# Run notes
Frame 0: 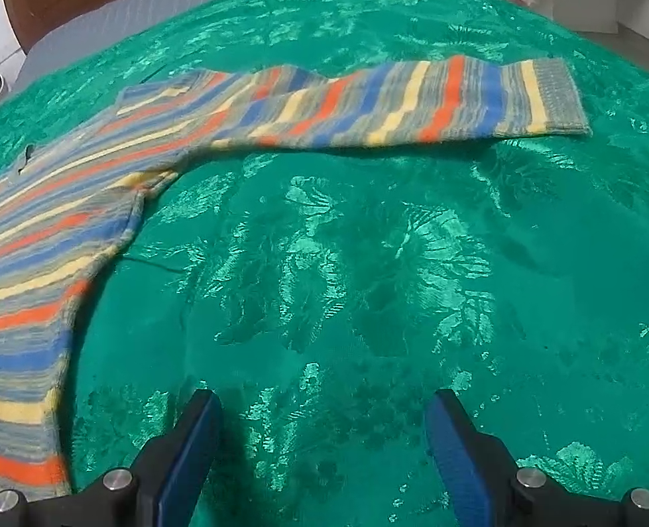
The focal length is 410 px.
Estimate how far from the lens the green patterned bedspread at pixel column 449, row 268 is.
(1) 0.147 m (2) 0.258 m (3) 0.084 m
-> 1
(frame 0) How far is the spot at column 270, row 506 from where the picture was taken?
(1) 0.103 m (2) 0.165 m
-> 1
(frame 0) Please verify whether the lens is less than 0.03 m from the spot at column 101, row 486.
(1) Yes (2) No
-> 2
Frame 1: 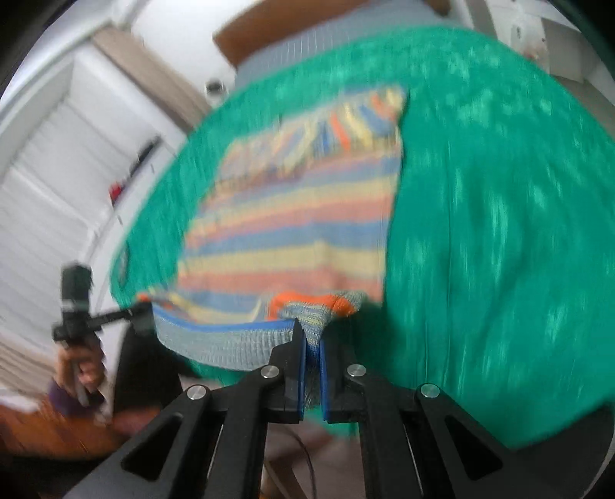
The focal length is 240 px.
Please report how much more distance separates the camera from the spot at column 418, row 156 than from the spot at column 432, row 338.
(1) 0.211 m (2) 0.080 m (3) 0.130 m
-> 2
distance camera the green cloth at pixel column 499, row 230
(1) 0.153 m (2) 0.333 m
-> 1
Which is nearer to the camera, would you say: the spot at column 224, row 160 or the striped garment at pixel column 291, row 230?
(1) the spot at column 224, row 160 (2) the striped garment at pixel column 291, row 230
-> 2
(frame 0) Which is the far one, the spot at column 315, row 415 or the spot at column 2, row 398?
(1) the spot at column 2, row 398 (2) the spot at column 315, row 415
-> 1
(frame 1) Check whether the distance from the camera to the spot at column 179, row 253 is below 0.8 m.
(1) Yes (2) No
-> 1
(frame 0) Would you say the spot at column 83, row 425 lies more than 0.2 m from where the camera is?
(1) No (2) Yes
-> 1
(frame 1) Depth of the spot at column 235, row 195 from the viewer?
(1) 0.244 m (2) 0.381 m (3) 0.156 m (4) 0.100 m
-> 2
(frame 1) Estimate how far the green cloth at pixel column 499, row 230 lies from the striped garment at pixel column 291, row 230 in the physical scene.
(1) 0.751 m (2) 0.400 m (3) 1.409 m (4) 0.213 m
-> 4
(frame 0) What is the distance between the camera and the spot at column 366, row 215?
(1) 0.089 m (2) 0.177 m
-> 2
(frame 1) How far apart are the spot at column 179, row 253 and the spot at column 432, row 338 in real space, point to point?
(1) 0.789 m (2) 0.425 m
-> 2
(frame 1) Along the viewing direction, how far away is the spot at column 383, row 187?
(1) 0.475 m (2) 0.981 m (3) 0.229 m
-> 3
